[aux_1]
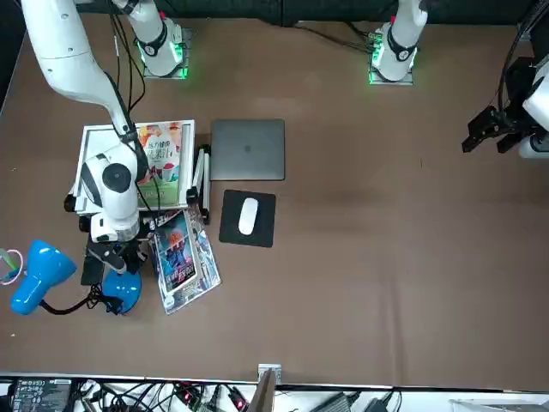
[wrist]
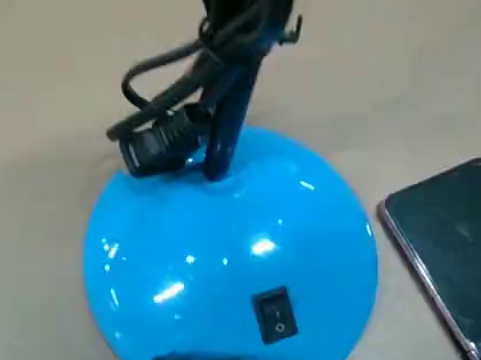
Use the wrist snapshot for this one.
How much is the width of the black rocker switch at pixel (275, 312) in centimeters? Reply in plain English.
Around 1.5 centimetres across.
